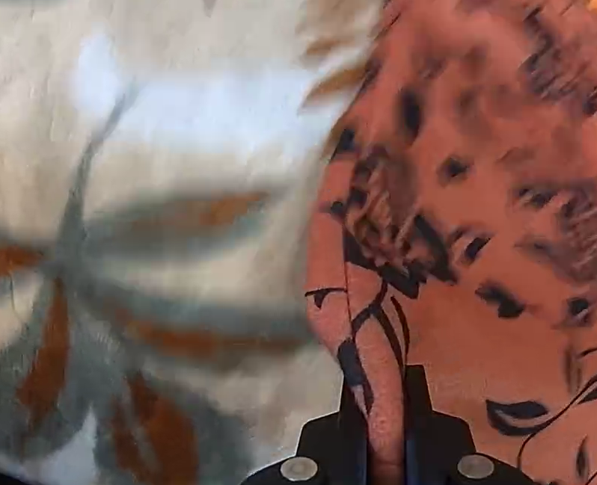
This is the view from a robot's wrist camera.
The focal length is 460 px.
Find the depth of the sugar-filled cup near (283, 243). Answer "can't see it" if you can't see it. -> can't see it
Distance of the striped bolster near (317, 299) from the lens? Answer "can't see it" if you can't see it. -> can't see it
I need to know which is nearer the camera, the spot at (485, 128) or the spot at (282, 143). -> the spot at (282, 143)
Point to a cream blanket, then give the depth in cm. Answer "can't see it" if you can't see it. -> (5, 136), 13.5 centimeters
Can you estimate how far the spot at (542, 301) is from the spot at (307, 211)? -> roughly 11.2 centimeters
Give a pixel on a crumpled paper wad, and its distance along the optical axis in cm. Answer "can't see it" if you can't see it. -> can't see it
